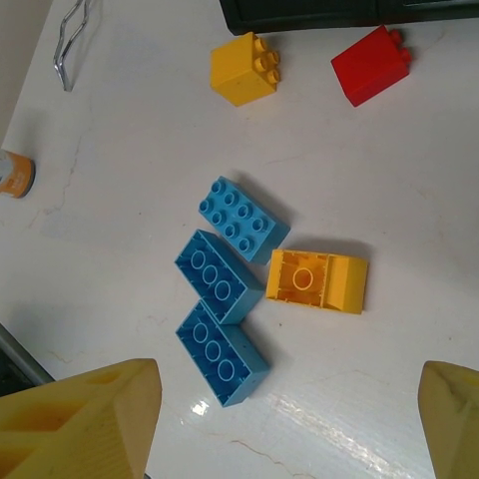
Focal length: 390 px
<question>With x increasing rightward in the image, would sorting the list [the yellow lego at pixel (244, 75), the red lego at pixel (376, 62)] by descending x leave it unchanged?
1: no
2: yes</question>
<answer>1: no</answer>
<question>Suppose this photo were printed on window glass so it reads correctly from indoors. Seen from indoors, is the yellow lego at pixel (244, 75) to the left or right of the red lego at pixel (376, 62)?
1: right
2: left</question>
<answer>2: left</answer>
